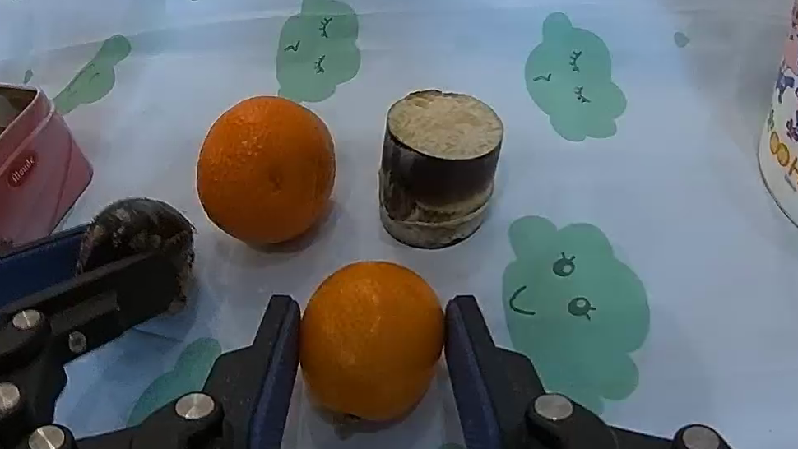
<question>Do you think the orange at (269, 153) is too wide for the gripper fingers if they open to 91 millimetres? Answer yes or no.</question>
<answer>no</answer>
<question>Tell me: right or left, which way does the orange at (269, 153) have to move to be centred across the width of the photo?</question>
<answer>right</answer>
